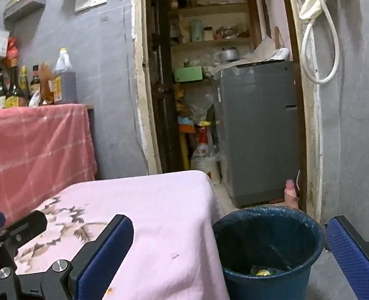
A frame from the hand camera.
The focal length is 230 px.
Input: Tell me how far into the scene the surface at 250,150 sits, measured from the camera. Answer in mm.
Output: 1271 mm
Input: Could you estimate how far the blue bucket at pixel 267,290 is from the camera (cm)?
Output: 35.4 cm
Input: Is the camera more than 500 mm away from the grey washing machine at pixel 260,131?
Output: yes
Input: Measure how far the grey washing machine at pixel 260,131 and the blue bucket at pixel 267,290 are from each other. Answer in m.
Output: 1.005 m
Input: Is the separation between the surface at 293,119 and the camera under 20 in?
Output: no
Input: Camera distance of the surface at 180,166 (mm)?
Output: 1796 mm
